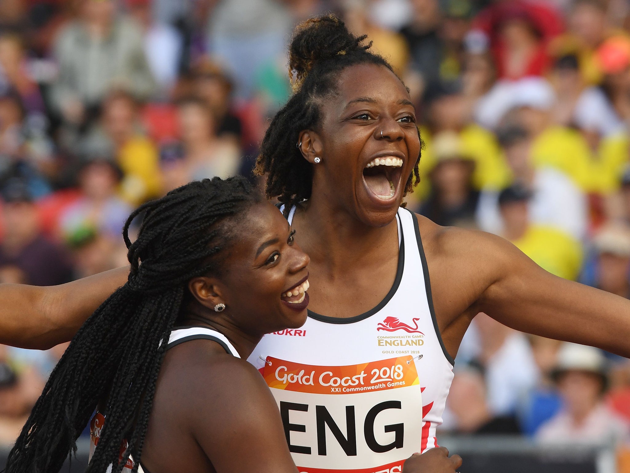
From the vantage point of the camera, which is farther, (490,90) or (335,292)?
(490,90)

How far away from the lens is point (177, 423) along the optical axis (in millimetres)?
4410

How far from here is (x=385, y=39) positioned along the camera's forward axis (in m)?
15.6

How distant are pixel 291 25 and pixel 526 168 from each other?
4.46 metres

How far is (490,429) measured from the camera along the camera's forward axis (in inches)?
420

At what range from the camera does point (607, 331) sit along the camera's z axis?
5785 mm

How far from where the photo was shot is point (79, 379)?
4926 millimetres

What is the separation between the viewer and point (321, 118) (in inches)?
242

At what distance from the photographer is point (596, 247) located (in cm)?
1191

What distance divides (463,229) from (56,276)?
781 cm

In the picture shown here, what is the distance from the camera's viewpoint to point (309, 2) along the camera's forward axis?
55.9ft

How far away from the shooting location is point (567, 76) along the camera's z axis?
555 inches

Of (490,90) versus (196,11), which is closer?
(490,90)

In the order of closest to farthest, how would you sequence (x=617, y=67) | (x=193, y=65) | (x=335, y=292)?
1. (x=335, y=292)
2. (x=617, y=67)
3. (x=193, y=65)

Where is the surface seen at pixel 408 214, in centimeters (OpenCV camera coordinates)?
(34, -8, 639)

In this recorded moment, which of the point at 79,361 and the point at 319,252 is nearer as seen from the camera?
the point at 79,361

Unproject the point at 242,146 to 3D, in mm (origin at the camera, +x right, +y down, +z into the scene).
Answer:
(-607, -751, 14828)

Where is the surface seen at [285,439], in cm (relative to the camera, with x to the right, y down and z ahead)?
(-7, 50, 438)

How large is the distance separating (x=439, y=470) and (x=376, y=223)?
133 centimetres

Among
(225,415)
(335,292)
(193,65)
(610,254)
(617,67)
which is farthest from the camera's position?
(193,65)

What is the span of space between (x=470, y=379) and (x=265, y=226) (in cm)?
617

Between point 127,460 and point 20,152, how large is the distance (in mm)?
11264

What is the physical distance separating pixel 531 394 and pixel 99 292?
5623 mm
